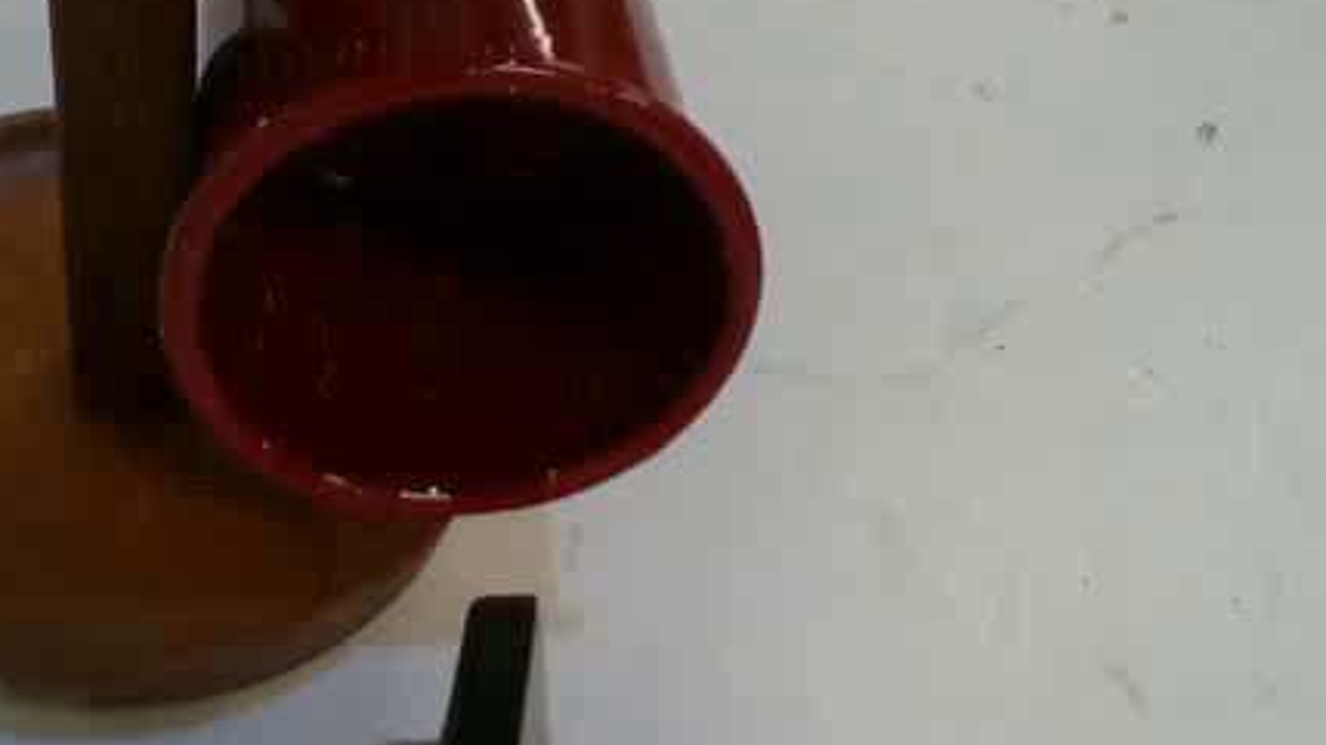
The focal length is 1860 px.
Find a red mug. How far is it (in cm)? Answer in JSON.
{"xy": [462, 270], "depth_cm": 38.3}
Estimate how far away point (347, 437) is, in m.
0.34
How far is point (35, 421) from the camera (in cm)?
37.8
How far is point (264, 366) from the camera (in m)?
0.34
